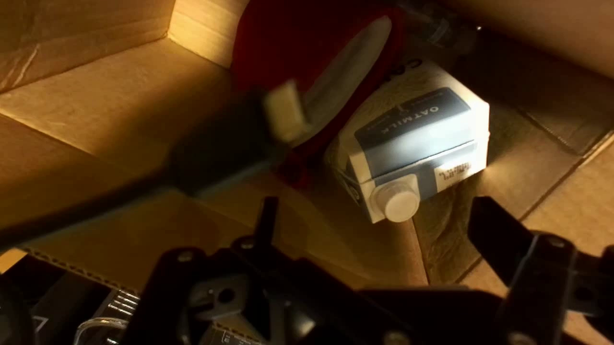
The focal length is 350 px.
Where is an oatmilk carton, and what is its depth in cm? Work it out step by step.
Position in the image: (408, 147)
Edge pixels: (353, 197), (472, 92)
Apparent size = √((472 − 353)² + (197 − 92)²) = 159 px
Real size ≈ 10.6 cm
Depth = focal length × real size / apparent size = 350 × 10.6 / 159 = 23.3 cm
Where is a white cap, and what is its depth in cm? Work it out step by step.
Position in the image: (397, 198)
Edge pixels: (384, 214), (411, 187)
Apparent size = √((411 − 384)² + (214 − 187)²) = 38 px
Real size ≈ 2.5 cm
Depth = focal length × real size / apparent size = 350 × 2.5 / 38 = 23.0 cm
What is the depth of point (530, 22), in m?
0.209
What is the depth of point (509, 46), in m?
0.291
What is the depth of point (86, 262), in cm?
14.3
